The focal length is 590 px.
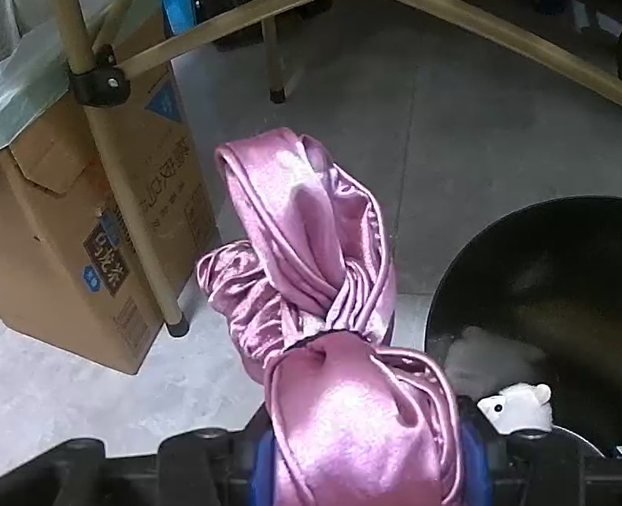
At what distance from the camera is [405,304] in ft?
2.013

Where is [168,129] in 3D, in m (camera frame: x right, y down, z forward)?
(-0.142, -0.121, 0.563)

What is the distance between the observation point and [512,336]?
39.1cm

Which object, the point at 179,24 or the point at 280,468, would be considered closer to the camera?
the point at 280,468

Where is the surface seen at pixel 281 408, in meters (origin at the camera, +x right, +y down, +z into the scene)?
(-0.006, 0.032, 0.120)

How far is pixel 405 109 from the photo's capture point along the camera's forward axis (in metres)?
0.839

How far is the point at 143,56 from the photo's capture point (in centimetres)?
37.2

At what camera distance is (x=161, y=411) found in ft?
1.828

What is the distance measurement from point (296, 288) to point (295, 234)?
0.047 ft

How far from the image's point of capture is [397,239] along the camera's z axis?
676mm

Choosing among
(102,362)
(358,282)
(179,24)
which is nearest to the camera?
(358,282)

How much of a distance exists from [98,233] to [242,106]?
0.453 meters

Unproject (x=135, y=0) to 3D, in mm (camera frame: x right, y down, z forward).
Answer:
(-150, -207, 441)

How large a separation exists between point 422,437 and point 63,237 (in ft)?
1.322

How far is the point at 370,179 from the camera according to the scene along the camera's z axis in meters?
0.747

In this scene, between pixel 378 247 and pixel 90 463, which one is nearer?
pixel 90 463

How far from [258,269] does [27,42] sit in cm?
31.0

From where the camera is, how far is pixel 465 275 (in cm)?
30.6

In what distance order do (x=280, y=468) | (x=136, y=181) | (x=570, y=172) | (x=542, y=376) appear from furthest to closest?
1. (x=570, y=172)
2. (x=136, y=181)
3. (x=542, y=376)
4. (x=280, y=468)

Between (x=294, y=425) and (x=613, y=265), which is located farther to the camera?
(x=613, y=265)

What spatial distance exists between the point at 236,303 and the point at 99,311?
15.21 inches

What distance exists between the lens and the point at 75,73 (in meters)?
0.377

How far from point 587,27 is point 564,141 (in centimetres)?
39.8
